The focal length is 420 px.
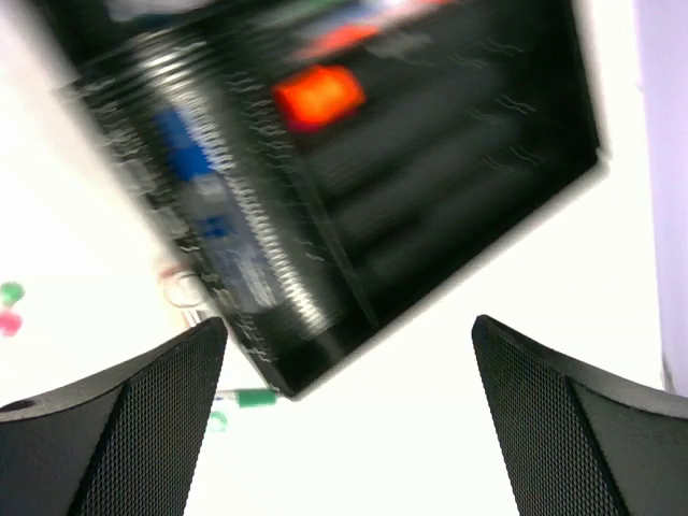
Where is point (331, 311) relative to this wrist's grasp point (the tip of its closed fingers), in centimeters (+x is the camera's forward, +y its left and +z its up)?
(17.0, 1.4, -1.7)

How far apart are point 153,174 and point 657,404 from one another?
0.797ft

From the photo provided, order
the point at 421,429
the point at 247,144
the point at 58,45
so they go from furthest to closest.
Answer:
the point at 421,429 > the point at 247,144 > the point at 58,45

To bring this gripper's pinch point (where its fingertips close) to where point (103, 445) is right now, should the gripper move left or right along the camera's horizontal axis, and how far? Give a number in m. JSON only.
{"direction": "left", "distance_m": 0.043}

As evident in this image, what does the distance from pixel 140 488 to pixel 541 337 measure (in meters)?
0.444

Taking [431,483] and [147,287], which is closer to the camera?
[147,287]

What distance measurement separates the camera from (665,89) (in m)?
0.412

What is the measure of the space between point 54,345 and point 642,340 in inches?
25.16

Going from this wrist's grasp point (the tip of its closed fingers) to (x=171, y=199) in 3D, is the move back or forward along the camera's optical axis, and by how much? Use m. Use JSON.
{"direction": "forward", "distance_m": 0.090}

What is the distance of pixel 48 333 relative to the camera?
0.828ft

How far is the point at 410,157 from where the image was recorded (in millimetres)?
325

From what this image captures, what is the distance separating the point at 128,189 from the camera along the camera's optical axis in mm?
254

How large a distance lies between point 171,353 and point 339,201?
0.215 meters

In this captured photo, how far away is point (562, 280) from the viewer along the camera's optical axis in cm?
44.9

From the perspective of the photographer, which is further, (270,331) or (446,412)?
(446,412)

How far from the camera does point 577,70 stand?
32.0 centimetres

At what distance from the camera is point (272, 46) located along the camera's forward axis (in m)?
0.254

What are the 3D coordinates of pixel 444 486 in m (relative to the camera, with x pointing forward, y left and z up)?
(0.441, -0.096, -0.233)

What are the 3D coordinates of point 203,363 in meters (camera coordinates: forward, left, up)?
(0.124, 0.044, -0.029)

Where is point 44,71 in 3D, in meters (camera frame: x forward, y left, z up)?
(0.224, 0.165, 0.104)

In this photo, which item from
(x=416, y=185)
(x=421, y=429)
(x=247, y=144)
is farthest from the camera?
(x=421, y=429)

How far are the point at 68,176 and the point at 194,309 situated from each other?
10.4 centimetres

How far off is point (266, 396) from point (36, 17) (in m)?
0.266

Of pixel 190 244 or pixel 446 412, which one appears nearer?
pixel 190 244

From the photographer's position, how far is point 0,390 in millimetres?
248

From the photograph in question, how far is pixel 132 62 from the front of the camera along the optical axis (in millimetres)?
210

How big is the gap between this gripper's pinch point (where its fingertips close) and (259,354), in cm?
13.7
